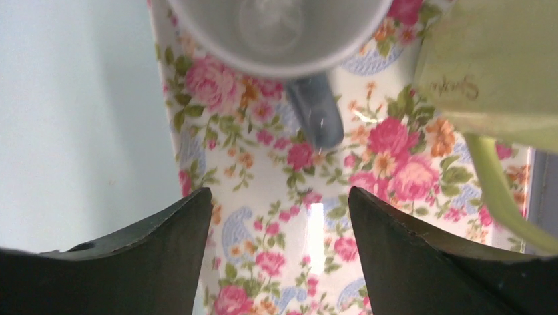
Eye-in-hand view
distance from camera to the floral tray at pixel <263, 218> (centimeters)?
18.6 cm
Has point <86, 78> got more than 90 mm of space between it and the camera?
yep
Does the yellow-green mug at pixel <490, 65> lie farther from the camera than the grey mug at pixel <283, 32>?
nope
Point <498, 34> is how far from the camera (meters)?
0.100 m
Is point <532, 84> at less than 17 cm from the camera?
yep
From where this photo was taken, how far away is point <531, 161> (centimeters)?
17.8 cm
